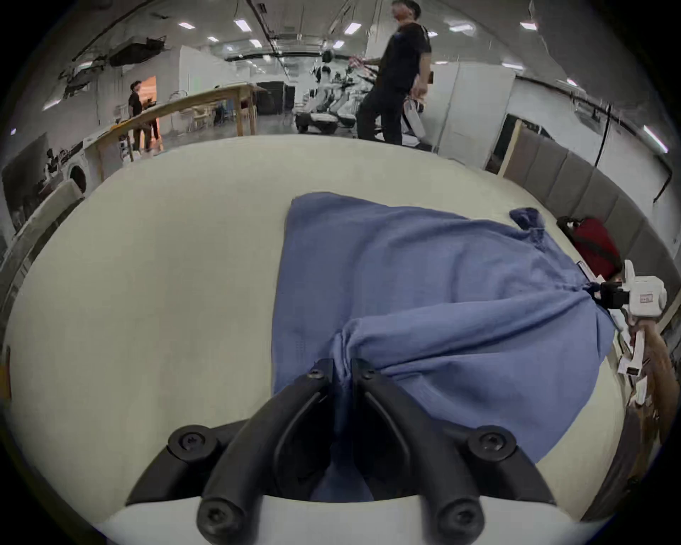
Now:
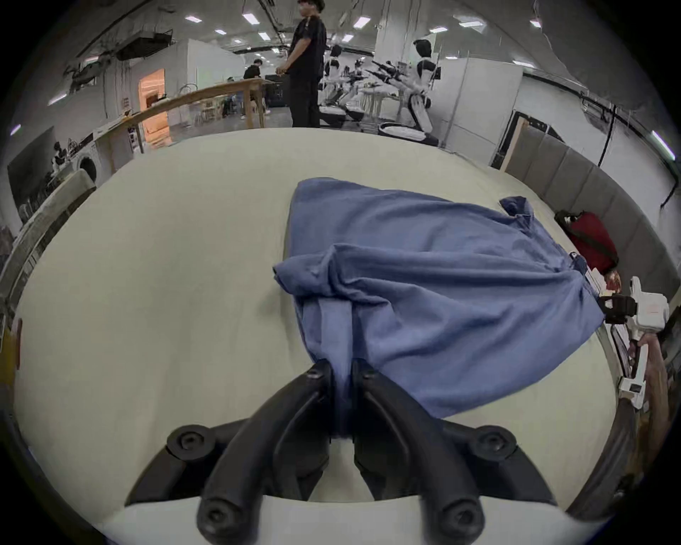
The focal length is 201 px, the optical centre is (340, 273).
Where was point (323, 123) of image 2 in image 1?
[315, 130]
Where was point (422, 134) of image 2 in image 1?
[416, 139]
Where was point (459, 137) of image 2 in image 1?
[451, 140]
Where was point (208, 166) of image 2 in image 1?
[190, 180]
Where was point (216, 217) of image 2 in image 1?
[193, 248]
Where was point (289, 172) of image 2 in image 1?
[280, 186]
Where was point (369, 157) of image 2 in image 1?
[369, 166]
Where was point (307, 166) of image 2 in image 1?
[301, 179]
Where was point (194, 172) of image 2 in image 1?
[175, 187]
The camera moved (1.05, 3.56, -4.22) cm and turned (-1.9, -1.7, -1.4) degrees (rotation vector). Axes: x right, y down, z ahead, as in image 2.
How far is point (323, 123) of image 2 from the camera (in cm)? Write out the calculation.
Same point in image 1: (315, 130)
Lens distortion: too large to triangulate
Estimated depth ≈ 274.6 cm
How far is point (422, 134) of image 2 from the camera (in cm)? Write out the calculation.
Same point in image 1: (416, 139)
Lens distortion: too large to triangulate
Estimated depth ≈ 181.4 cm
